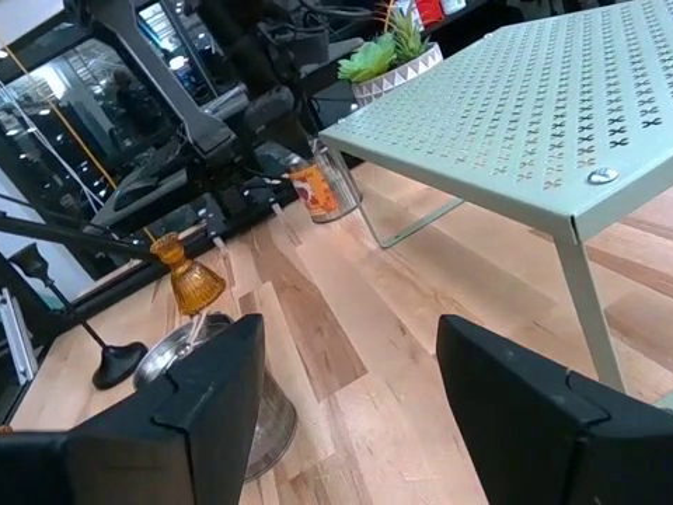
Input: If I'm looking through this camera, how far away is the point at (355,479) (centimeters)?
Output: 27.6
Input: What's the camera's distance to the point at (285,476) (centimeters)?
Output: 29.8
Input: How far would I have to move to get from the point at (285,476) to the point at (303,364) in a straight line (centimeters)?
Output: 10.4
